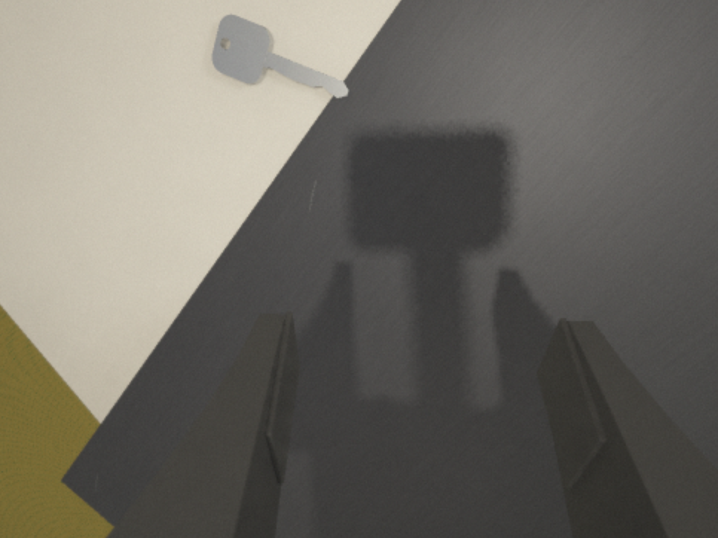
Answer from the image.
Seen from the camera, the key located at (259, 57) lies at a depth of 18 cm.
The surface at (128, 425) lies at roughly 25 cm from the camera.
The range from the camera to the surface at (229, 330) is 22 cm.
From the camera's viewpoint, the farther of the surface at (391, 125) and the surface at (95, 300) is the surface at (95, 300).
